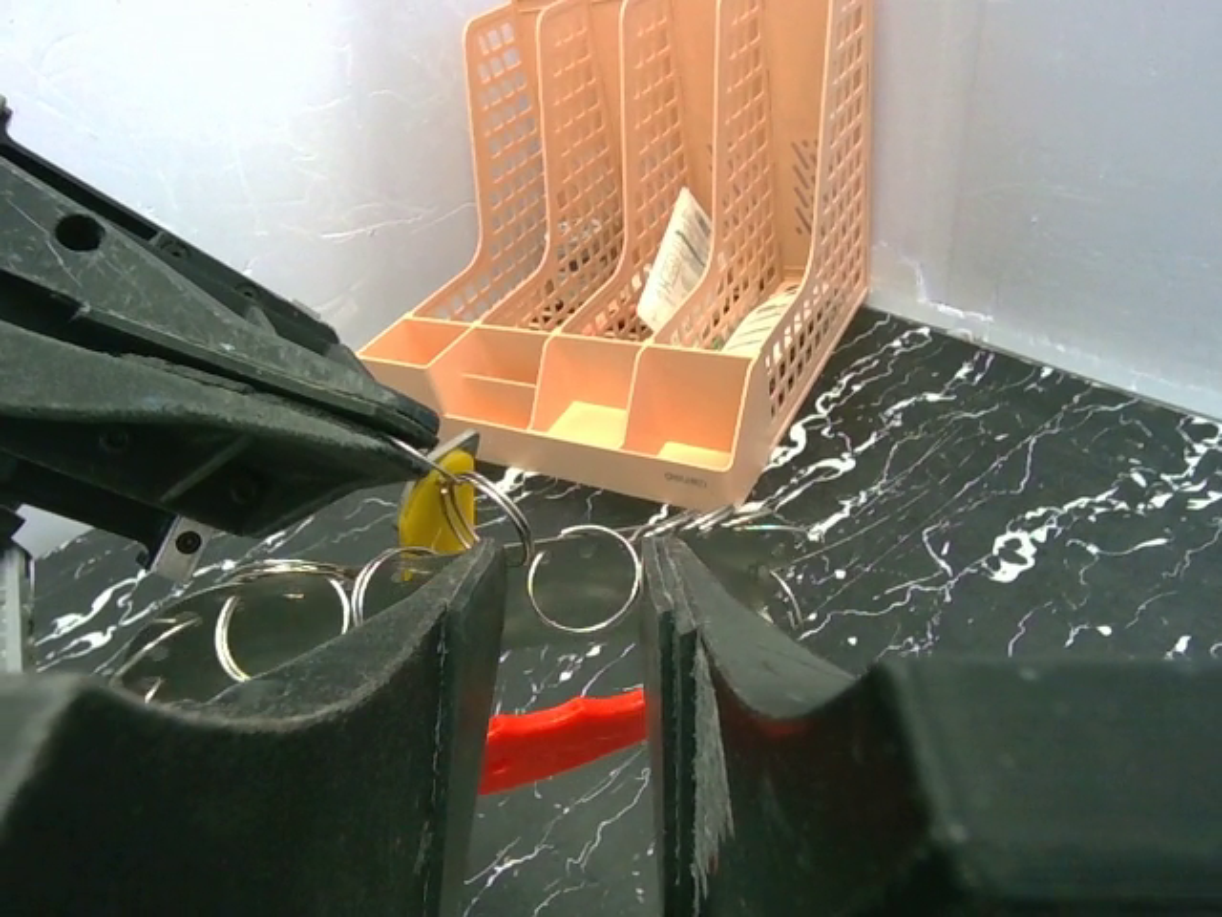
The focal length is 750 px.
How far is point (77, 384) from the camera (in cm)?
13.9
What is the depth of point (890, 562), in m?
0.45
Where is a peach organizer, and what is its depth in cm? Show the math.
Pixel: (575, 190)
Endpoints: (474, 162), (866, 291)
Size in pixels = √((866 - 474)² + (291 - 162)²) = 413 px
Real size ≈ 37.0 cm
Distance = focal length × real size / size in pixels = 750 × 37.0 / 413 = 67.2 cm
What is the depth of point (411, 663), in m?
0.08
